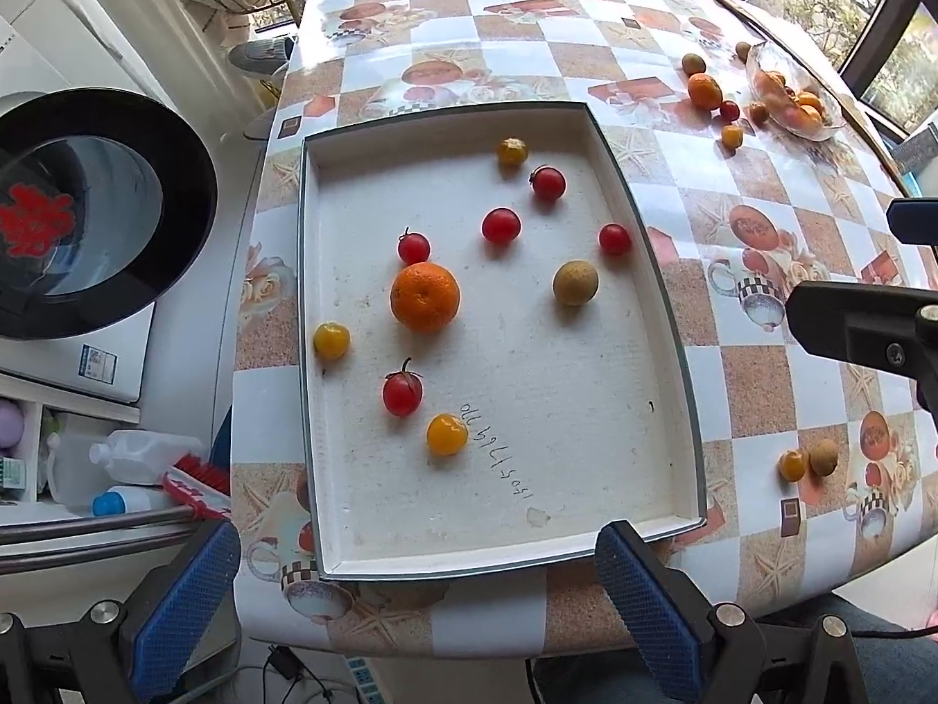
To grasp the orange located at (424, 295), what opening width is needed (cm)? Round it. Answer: Probably around 4 centimetres.
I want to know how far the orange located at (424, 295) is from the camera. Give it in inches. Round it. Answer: Close to 9 inches.
